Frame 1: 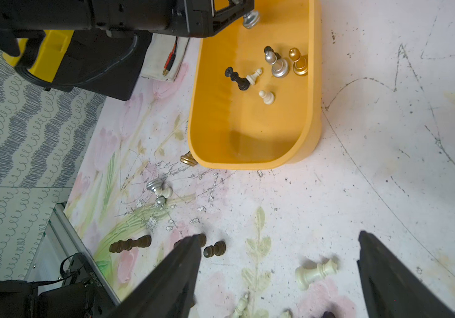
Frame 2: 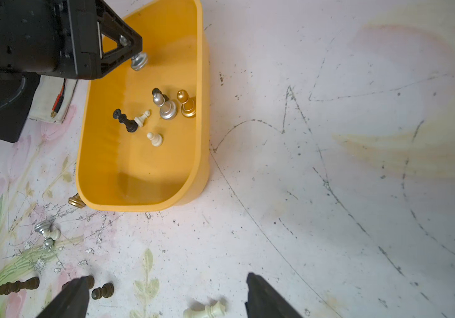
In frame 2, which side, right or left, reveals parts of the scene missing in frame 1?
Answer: right
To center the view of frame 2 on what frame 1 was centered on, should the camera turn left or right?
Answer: left
